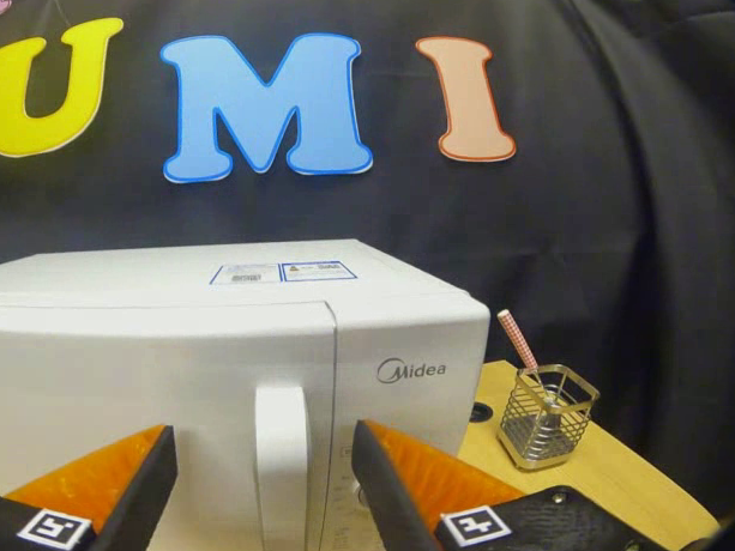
Prompt: Compute the depth of the square black-and-white marker at (54, 528) in camera coordinates. Use cm. A rough figure will do. Tell me briefly.
Response: Roughly 5 centimeters from the viewpoint.

Prompt: Judging from the image, how far is the square black-and-white marker at (54, 528) from point (187, 14) in cm? A rough figure will do. Tell me briefly.
Response: 76 centimeters

Prompt: What depth would a depth sensor at the camera report for point (12, 353) in cm? A rough figure will do. Tell me briefly.
Response: I'd estimate 12 centimeters.

